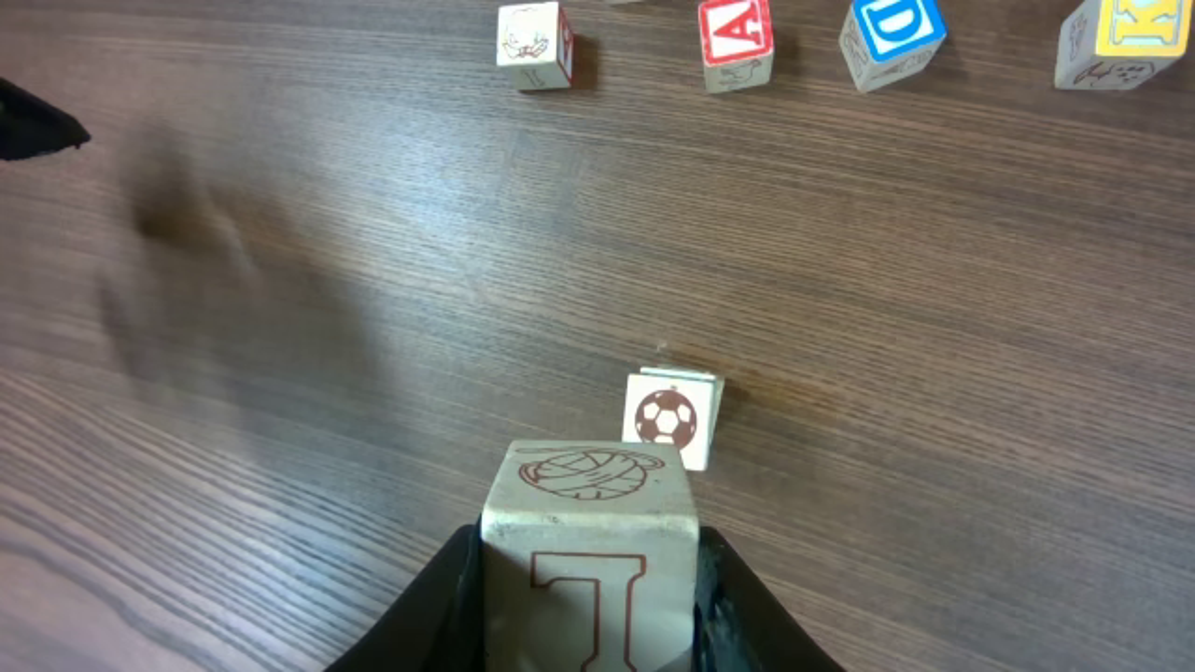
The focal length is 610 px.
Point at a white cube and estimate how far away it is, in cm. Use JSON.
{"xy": [590, 512], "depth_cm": 8.5}
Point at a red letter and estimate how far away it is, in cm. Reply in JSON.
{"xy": [604, 570], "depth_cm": 8.4}
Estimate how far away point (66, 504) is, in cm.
37.6
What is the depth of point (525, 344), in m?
0.31
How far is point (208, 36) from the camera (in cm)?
36.6
